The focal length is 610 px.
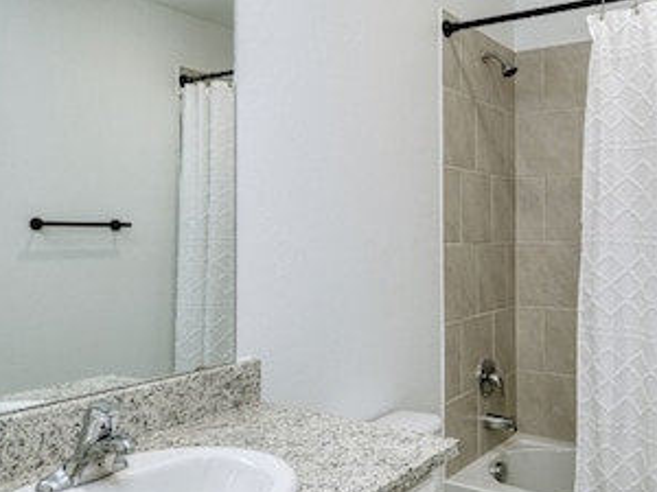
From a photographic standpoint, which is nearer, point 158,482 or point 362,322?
point 158,482

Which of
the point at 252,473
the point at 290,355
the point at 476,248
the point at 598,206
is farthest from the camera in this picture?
the point at 476,248

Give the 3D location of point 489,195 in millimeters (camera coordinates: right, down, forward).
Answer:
(685, -213, 2507)

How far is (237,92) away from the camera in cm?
146

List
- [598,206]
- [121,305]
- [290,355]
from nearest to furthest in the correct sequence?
[121,305], [290,355], [598,206]

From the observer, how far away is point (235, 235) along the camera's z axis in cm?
147

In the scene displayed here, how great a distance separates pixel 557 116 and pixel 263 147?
5.36ft

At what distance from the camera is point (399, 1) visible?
6.49 ft

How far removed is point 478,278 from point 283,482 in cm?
161

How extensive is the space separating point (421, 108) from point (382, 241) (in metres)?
0.52

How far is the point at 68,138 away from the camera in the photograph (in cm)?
124

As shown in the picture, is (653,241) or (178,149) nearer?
(178,149)

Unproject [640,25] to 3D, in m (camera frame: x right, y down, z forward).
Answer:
(1.00, -0.71, 1.81)

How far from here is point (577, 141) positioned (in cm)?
255

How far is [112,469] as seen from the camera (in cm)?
109

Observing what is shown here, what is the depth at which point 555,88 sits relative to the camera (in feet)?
8.57

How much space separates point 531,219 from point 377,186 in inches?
43.3

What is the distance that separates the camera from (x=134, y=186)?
1.34 metres

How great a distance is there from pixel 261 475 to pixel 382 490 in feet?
0.69

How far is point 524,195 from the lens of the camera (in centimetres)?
270

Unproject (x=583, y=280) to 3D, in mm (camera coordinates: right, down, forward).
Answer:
(847, 115, 1939)

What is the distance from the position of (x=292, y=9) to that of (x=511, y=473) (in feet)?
6.58

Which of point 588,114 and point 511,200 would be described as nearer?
point 588,114
